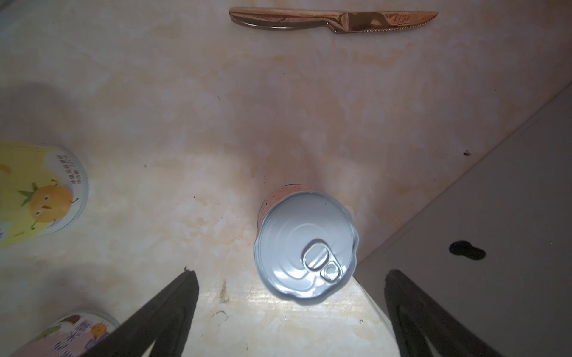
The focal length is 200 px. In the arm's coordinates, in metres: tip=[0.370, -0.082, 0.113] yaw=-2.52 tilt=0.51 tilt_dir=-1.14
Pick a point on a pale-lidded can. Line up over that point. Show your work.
Pale-lidded can: at (307, 239)
Where the gripper would land: (280, 251)
Gap right in the image ≈ 0.018 m
Gap up in the image ≈ 0.007 m
Image right, in the arm's axes = (cos(yaw), sin(yaw)) = (cos(-2.52), sin(-2.52)) = (-0.813, -0.582)
Image up, in the arm's axes = (-sin(yaw), cos(yaw)) = (0.582, -0.813)
Move = gap right × image right + gap up × image up = 0.018 × (-0.813, -0.582) + 0.007 × (0.582, -0.813) = (-0.011, -0.016) m
New position = tip + move = (0.370, -0.082) + (-0.011, -0.016) = (0.359, -0.098) m
Distance to move = √((-0.011)² + (-0.016)²) = 0.019 m
Lined up to begin with (within 0.02 m)? 0.019 < 0.02, so yes
